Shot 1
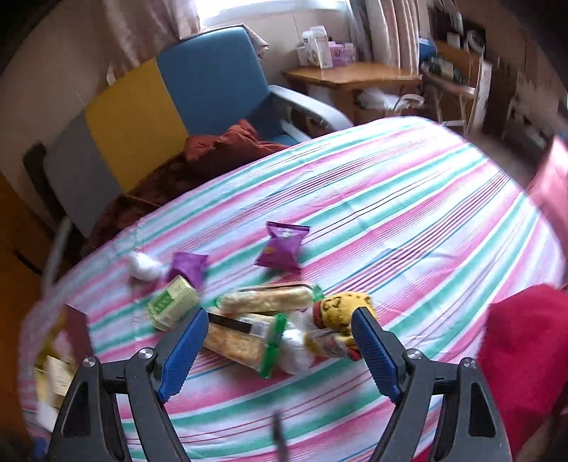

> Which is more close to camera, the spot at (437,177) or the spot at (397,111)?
spot at (437,177)
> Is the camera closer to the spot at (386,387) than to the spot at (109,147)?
yes
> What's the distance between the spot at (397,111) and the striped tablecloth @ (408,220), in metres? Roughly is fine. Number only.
0.78
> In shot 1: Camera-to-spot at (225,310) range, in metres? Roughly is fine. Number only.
0.22
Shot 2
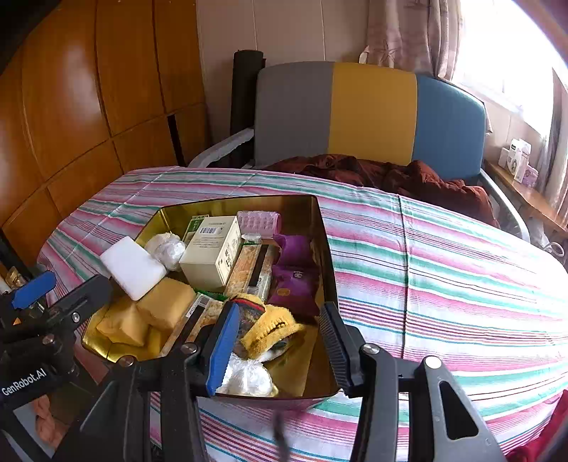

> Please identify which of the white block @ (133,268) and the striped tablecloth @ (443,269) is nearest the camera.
white block
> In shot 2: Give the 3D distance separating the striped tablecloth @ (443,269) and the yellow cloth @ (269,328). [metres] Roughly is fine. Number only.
0.29
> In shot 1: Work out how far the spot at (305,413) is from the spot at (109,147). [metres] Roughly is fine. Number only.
1.05
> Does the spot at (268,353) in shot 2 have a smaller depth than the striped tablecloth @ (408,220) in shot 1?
yes
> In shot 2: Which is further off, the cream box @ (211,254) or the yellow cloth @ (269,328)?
cream box
